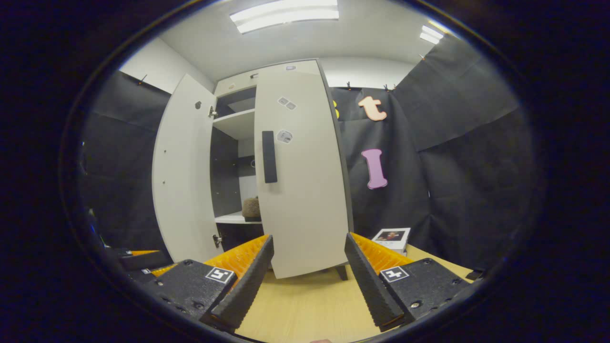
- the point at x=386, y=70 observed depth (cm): 113.3
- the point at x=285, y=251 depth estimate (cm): 40.8
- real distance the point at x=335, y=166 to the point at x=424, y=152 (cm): 88.6
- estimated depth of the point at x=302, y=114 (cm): 46.4
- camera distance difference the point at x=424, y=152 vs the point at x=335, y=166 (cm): 40.8
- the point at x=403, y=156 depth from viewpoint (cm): 93.2
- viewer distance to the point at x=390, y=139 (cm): 97.3
